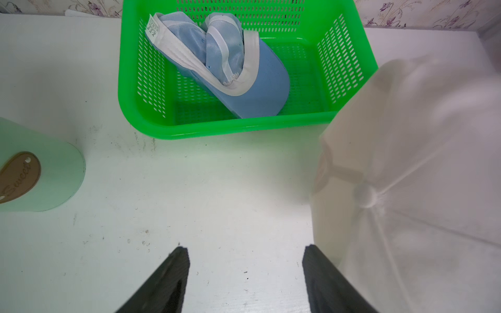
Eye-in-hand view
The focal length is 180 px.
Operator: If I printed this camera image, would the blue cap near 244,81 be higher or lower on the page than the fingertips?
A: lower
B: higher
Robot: B
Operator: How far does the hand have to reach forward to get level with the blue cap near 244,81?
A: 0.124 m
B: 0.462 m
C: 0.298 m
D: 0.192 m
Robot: C
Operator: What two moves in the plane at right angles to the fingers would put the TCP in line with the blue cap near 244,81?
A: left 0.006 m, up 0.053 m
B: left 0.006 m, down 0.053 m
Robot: A
